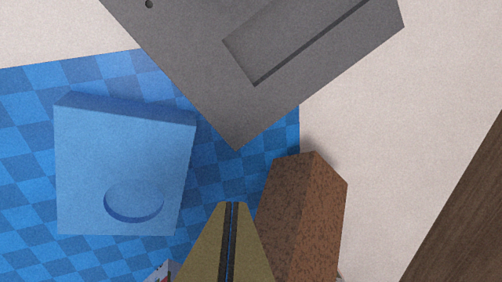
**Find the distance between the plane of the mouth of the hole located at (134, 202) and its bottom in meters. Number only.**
0.006

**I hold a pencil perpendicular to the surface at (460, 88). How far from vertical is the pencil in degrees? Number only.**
0

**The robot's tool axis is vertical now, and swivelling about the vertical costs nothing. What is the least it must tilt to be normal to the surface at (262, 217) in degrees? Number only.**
90

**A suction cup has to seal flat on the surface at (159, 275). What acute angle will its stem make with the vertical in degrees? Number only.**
90

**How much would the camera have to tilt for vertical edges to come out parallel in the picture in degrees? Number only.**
59

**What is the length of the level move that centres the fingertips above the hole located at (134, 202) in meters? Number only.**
0.075

